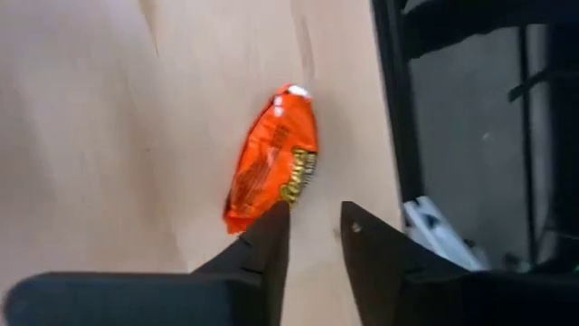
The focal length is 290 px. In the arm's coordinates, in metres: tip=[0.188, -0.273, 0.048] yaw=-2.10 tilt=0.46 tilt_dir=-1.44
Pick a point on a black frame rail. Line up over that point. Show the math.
Black frame rail: pixel (392, 100)
Spot straight below the gripper: (273, 193)
Offset right in the image ≈ 0.077 m
Offset up in the image ≈ 0.054 m
Image right, in the arm's axes = (cos(yaw), sin(yaw)) = (cos(-2.10), sin(-2.10)) = (-0.505, -0.863)
Image up, in the arm's axes = (-sin(yaw), cos(yaw)) = (0.863, -0.505)
Move = offset right × image right + offset up × image up = 0.077 × (-0.505, -0.863) + 0.054 × (0.863, -0.505) = (0.008, -0.094) m
Target = tip + move = (0.188, -0.273) + (0.008, -0.094) = (0.196, -0.367) m
Length of the move = √(0.008² + (-0.094)²) = 0.094 m
Already lined up (within 0.02 m)? 0.094 ≥ 0.02, so no
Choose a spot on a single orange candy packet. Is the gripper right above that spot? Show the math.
Single orange candy packet: pixel (274, 158)
Spot straight below the gripper: (273, 193)
Offset right in the image ≈ -0.006 m
Offset up in the image ≈ 0.020 m
Image right, in the arm's axes = (cos(yaw), sin(yaw)) = (cos(-2.10), sin(-2.10)) = (-0.505, -0.863)
Image up, in the arm's axes = (-sin(yaw), cos(yaw)) = (0.863, -0.505)
Move = offset right × image right + offset up × image up = -0.006 × (-0.505, -0.863) + 0.020 × (0.863, -0.505) = (0.020, -0.005) m
Target = tip + move = (0.188, -0.273) + (0.020, -0.005) = (0.208, -0.278) m
Length of the move = √(0.020² + (-0.005)²) = 0.021 m
Lined up (within 0.02 m)? 0.021 ≥ 0.02, so no
